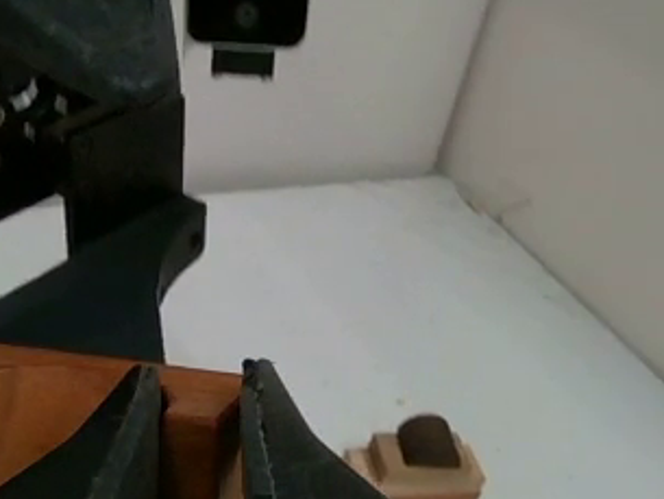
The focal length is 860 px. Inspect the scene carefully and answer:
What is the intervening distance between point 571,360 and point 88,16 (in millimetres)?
644

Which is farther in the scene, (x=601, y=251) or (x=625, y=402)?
(x=601, y=251)

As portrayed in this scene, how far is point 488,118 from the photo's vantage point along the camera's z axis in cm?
89.3

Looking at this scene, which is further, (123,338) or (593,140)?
(593,140)

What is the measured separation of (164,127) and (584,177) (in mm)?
594

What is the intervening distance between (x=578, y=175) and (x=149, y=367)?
2.334 feet

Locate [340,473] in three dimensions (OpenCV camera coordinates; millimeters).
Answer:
(1, 25, 95)

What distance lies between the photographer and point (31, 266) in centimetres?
64.9

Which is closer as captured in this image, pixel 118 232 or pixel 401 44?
pixel 118 232

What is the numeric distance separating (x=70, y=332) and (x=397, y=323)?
0.512 meters

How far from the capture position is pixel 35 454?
14.7 cm

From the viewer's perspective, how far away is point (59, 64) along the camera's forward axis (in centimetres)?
15.1

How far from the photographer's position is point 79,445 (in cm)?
10.2

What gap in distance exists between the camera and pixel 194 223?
0.951ft

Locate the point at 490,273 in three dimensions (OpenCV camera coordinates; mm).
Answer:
(145, 23, 818)

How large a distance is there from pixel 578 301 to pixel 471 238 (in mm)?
116

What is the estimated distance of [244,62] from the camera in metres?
0.300

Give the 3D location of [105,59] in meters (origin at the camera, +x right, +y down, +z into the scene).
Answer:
(-0.039, -0.033, 0.147)

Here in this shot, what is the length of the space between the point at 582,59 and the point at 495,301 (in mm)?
227

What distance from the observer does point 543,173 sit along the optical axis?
2.757ft

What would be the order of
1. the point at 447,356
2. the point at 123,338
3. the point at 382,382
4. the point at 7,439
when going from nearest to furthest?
the point at 7,439
the point at 123,338
the point at 382,382
the point at 447,356

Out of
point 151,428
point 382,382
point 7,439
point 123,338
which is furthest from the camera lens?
point 382,382

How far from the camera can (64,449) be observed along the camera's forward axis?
0.101 meters
